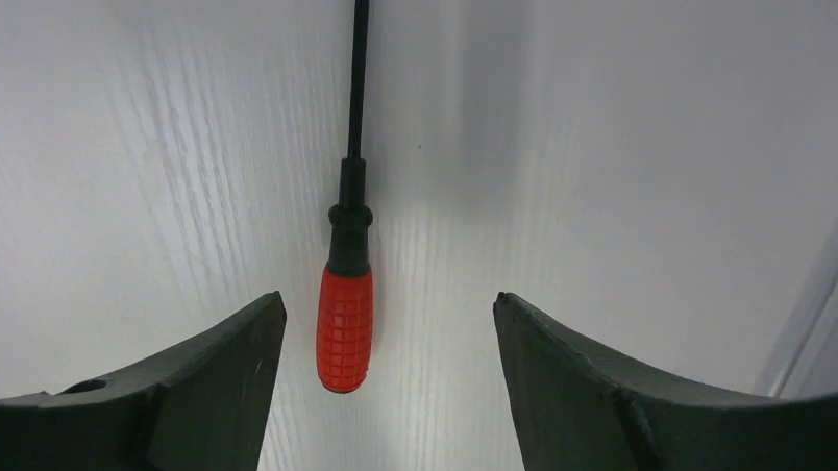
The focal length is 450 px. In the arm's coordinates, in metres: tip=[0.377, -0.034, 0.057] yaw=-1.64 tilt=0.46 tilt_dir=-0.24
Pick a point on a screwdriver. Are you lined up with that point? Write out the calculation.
Screwdriver: pixel (350, 219)
Where the gripper would land: (381, 249)
Offset right in the picture ≈ -0.011 m
Offset up in the picture ≈ 0.018 m
Picture right, in the arm's axes = (cos(yaw), sin(yaw)) = (cos(-1.64), sin(-1.64)) = (-0.069, -0.998)
Picture up, in the arm's axes = (-sin(yaw), cos(yaw)) = (0.998, -0.069)
Move = offset right × picture right + offset up × picture up = -0.011 × (-0.069, -0.998) + 0.018 × (0.998, -0.069) = (0.019, 0.010) m
Target = tip + move = (0.377, -0.034) + (0.019, 0.010) = (0.396, -0.024) m
Length of the move = √(0.019² + 0.010²) = 0.021 m
Lined up (within 0.02 m)? 0.021 ≥ 0.02, so no
